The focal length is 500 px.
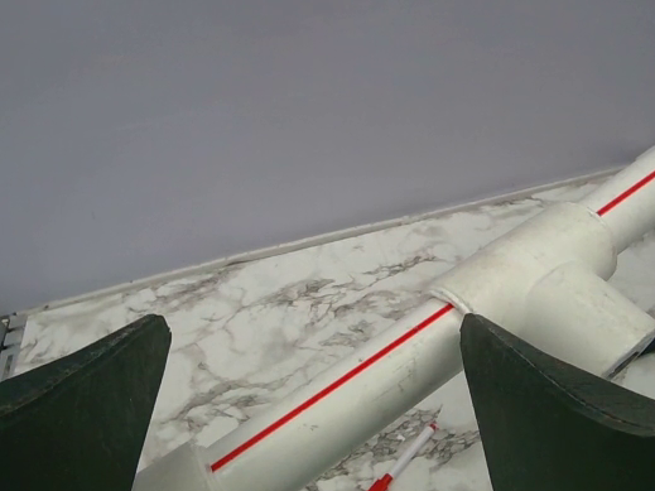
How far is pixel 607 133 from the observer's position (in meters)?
0.70

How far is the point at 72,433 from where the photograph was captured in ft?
0.32

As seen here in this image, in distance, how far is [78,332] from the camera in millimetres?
670

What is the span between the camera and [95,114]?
539mm

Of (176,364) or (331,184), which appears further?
(331,184)

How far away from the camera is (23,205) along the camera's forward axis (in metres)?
0.60

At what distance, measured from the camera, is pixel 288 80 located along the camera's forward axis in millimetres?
555

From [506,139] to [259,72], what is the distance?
0.35 meters

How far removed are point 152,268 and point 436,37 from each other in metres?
0.49

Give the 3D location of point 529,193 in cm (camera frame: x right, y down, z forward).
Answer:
(30.3, -7.7, 73.6)

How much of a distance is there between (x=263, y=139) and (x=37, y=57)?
0.790ft

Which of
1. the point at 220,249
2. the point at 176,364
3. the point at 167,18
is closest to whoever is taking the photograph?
the point at 167,18

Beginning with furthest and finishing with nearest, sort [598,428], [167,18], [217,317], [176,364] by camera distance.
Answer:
[217,317] > [176,364] > [167,18] > [598,428]

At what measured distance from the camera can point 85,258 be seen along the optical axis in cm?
68.0

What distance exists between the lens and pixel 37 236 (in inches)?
25.15

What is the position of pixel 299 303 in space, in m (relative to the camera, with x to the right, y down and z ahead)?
(-0.036, 0.077, 0.653)

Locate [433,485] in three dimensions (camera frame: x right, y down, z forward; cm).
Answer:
(10.5, 23.7, 47.7)

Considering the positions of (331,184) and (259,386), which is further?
(331,184)

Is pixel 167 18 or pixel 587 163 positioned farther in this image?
pixel 587 163

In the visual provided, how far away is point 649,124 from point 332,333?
54.7 cm

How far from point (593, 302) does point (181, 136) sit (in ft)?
1.71

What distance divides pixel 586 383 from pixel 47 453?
99 millimetres

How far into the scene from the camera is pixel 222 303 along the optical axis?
671mm
